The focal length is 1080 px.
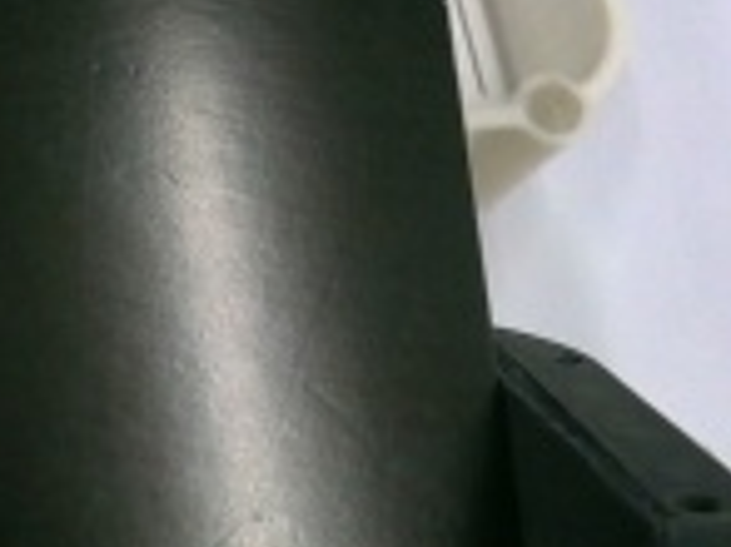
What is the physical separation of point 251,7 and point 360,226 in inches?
0.99

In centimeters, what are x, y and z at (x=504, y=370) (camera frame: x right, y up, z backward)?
(1.1, -0.8, -9.8)

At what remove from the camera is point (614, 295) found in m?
0.279

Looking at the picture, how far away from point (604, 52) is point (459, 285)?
0.169 m

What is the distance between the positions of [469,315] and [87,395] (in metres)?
0.034

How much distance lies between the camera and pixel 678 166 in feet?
0.982

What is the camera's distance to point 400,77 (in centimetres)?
10.6

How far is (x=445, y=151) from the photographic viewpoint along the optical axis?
10.3 cm

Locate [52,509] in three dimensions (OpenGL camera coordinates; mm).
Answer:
(-24, -19, -81)

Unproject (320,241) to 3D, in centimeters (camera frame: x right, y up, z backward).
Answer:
(-0.4, 0.3, -9.6)

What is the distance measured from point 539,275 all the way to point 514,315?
0.51 inches

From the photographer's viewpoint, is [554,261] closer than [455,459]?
No

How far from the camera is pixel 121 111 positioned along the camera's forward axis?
0.096m

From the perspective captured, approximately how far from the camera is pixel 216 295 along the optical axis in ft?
0.299

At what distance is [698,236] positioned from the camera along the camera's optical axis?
0.293 m

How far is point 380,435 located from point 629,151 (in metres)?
0.219

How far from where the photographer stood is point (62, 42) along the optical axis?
0.323 ft

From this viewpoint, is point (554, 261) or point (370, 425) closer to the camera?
point (370, 425)

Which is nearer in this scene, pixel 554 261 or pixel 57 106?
pixel 57 106

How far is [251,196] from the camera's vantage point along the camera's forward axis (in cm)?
9.6

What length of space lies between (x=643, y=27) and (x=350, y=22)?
0.220 meters
